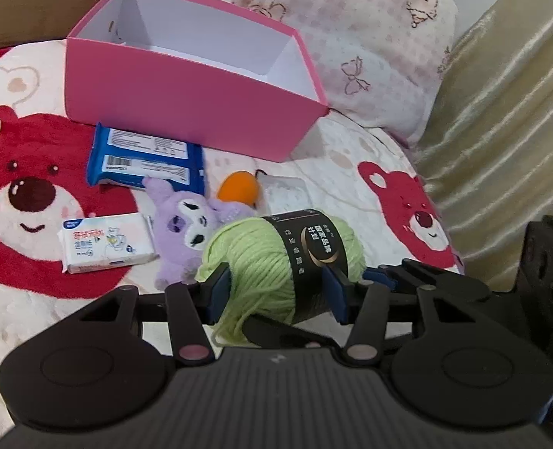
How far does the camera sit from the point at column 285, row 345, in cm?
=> 12.5cm
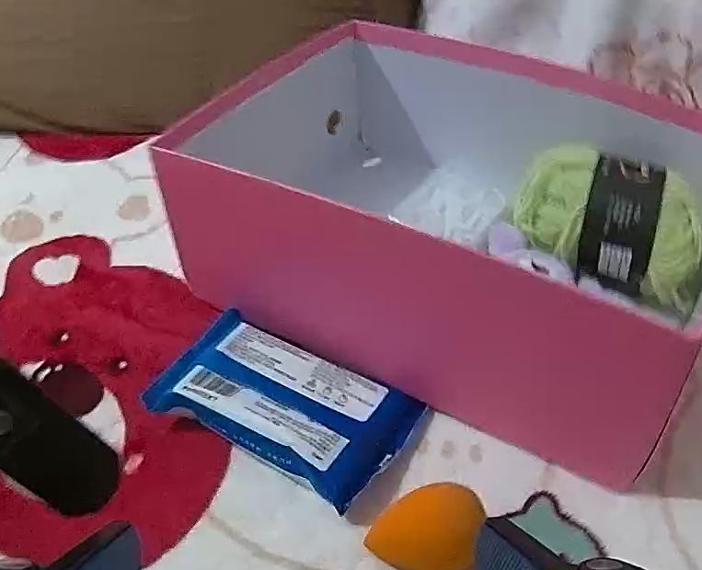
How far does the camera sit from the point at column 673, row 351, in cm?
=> 23.9cm
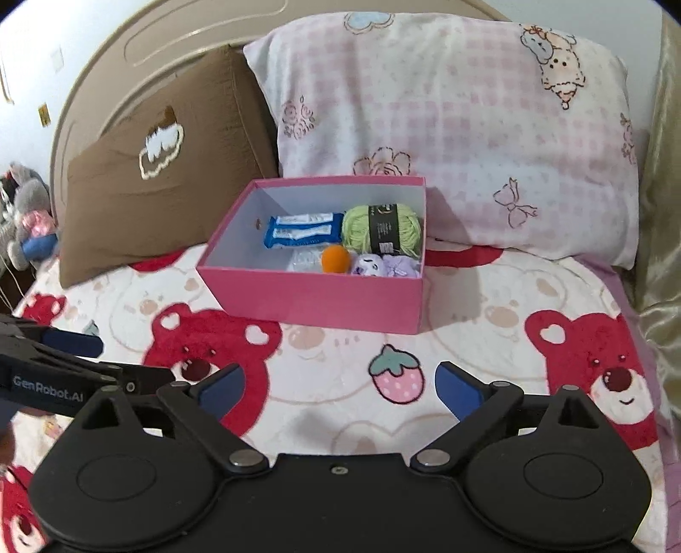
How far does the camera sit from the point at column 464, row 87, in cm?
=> 36.0cm
